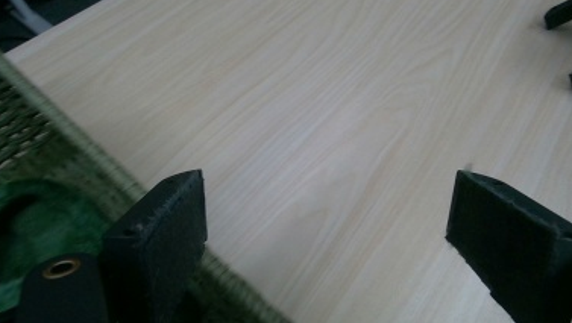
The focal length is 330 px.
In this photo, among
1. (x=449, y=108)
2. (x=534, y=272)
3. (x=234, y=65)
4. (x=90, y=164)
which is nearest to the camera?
(x=534, y=272)

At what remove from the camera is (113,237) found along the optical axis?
0.063 metres

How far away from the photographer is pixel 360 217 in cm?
26.0

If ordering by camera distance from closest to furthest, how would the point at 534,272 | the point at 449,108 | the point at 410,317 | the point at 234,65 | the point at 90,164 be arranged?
the point at 534,272 → the point at 410,317 → the point at 90,164 → the point at 449,108 → the point at 234,65

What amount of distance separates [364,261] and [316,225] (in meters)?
0.045

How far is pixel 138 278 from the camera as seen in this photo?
0.214ft

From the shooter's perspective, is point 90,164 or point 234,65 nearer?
point 90,164

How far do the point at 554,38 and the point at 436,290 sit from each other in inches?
13.24

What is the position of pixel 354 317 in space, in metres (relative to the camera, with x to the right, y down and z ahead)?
(0.047, 0.108, 0.223)

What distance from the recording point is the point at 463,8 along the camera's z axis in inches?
15.52

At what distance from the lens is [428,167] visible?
0.925 feet

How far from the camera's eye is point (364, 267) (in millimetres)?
240

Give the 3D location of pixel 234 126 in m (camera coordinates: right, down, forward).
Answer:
(-0.047, -0.032, 0.306)

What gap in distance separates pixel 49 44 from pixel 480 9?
49.3cm

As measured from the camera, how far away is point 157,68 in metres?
0.343

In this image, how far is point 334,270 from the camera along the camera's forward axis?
23.9 centimetres

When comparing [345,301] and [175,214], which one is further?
[345,301]

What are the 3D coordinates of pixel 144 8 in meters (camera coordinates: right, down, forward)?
(-0.165, -0.180, 0.394)

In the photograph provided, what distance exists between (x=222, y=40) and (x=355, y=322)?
1.002 ft

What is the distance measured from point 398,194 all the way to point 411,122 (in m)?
0.079

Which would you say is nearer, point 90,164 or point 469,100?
point 90,164

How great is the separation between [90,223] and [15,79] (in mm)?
108

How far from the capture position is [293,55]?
0.353 meters
